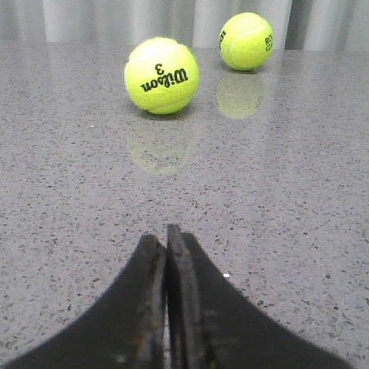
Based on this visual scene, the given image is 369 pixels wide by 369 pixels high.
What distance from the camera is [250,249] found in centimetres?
21.7

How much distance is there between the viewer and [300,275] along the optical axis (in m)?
0.202

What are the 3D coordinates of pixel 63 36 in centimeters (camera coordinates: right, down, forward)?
(-19.0, -23.4, 61.4)

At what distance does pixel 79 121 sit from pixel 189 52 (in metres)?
0.118

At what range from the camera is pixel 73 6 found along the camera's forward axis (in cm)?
60.0

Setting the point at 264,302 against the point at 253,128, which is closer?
the point at 264,302

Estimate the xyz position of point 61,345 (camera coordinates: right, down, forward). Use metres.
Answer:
(-0.020, 0.026, 0.065)

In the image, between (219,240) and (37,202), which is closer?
(219,240)

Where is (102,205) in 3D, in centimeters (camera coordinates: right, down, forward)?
(-5.1, 1.3, 24.5)

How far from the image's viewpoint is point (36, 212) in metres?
0.235

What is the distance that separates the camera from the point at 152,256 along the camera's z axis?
10.3 cm

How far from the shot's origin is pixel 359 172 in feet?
0.963

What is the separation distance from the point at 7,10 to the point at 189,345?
2.220 feet

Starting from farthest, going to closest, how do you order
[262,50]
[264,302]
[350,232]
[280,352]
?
[262,50], [350,232], [264,302], [280,352]

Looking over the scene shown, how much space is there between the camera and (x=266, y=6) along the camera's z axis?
0.612 metres

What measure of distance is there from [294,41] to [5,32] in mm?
468

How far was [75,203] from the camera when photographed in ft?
0.805

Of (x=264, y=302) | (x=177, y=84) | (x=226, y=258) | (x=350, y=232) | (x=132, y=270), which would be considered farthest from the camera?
(x=177, y=84)

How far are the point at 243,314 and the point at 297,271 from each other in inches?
5.39

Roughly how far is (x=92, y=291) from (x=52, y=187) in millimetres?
98

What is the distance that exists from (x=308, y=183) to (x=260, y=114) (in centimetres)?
12.8

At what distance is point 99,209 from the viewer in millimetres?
241

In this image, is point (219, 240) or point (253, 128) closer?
point (219, 240)
